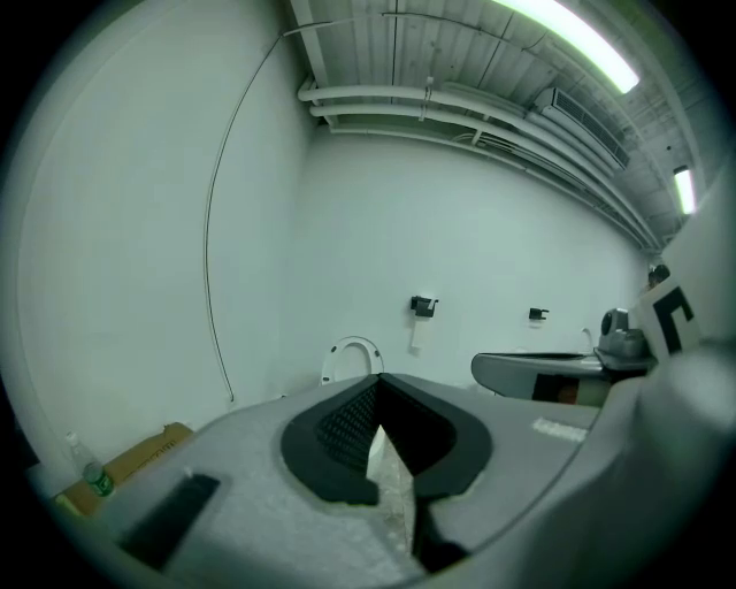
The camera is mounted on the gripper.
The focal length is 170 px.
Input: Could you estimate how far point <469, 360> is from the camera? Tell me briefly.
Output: Estimated at 125 centimeters.
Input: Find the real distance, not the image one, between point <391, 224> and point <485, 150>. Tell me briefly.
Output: Looks like 116 centimeters.
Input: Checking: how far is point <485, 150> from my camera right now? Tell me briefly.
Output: 110 centimeters or so.
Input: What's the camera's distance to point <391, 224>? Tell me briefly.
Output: About 124 centimeters.
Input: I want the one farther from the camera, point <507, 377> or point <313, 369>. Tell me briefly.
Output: Looks like point <313, 369>.
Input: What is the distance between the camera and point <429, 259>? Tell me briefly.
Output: Somewhere near 124 centimeters.
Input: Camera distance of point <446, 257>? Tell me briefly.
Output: Roughly 123 centimeters.
